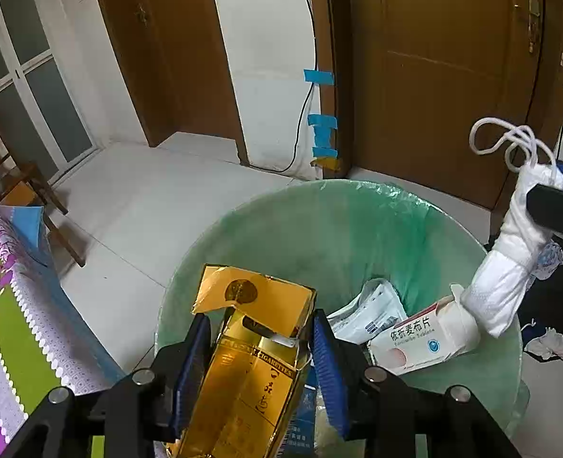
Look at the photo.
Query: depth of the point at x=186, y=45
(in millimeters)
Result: 1445 mm
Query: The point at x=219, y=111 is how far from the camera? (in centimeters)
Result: 173.4 cm
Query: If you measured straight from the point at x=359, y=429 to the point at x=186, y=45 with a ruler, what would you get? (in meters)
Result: 1.899 m
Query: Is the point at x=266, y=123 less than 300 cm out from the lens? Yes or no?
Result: yes
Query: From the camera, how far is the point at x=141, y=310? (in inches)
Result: 40.8 in
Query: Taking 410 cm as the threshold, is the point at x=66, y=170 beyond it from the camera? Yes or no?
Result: no
